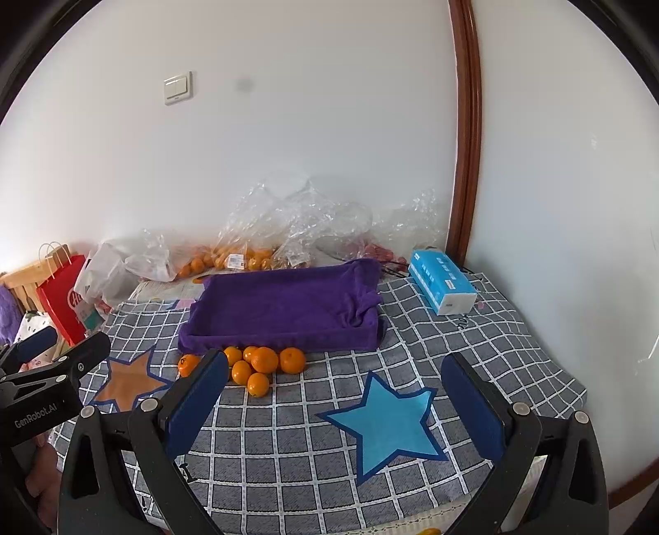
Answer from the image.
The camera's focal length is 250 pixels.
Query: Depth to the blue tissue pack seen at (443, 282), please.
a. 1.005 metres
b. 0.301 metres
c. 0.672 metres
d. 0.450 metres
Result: d. 0.450 metres
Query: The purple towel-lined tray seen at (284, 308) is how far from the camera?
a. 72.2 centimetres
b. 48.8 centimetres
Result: b. 48.8 centimetres
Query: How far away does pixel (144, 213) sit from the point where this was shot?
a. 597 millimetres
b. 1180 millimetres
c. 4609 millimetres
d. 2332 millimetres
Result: a. 597 millimetres
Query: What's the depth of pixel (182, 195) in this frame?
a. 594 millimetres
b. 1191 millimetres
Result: a. 594 millimetres
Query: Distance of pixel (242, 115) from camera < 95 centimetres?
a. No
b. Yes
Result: b. Yes
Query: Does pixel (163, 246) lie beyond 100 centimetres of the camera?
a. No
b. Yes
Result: a. No
